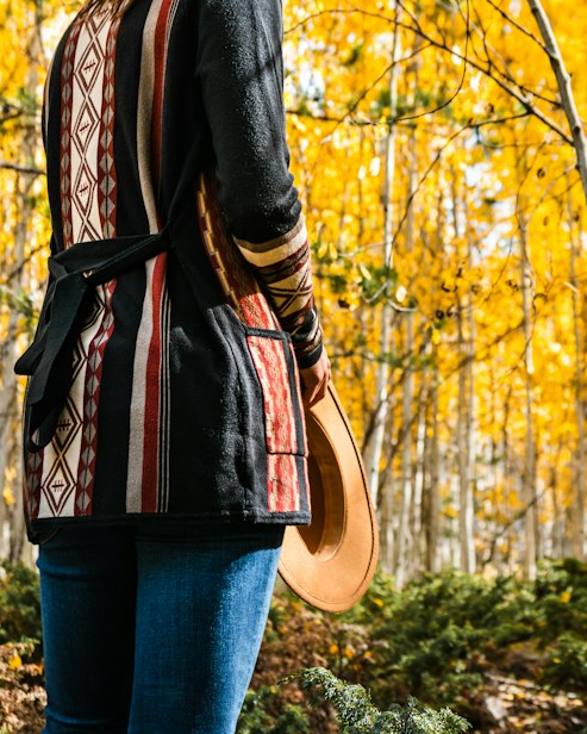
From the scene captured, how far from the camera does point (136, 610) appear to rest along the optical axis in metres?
1.44

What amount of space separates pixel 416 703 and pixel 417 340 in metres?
7.30

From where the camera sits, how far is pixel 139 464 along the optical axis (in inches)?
54.2

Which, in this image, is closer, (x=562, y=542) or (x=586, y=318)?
(x=586, y=318)

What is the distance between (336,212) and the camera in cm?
941

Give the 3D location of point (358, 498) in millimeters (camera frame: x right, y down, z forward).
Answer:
(113, 226, 1780)

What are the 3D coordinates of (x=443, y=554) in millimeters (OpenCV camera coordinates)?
(2850, 3560, 19544)

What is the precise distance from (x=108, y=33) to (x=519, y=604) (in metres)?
4.86

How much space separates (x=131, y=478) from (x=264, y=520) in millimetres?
180

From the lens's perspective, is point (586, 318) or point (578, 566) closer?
point (578, 566)

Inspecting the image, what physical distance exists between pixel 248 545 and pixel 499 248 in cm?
866

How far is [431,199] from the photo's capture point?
1050 centimetres

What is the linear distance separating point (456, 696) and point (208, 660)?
3309 mm

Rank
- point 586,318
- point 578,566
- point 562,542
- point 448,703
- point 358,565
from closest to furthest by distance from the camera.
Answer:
point 358,565 < point 448,703 < point 578,566 < point 586,318 < point 562,542

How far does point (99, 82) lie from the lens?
1.58 meters

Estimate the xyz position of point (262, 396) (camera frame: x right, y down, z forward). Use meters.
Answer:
(-0.04, 0.04, 1.44)

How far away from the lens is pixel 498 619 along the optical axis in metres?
5.71

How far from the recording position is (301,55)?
7.25m

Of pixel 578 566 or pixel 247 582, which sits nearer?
pixel 247 582

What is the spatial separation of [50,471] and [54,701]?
33 cm

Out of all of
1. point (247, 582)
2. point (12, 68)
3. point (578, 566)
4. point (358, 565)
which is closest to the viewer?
point (247, 582)

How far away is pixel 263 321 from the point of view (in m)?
1.51

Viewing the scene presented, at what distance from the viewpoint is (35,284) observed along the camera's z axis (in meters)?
8.63
